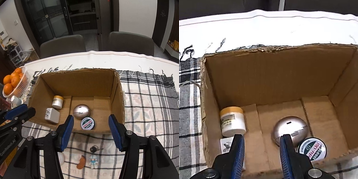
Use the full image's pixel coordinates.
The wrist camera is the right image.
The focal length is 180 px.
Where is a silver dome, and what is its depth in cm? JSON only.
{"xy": [289, 128], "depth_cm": 29.5}
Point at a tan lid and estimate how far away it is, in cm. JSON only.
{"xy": [232, 110], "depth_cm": 28.5}
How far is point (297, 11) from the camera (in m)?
0.553
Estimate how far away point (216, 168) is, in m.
0.087
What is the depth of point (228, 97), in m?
0.296
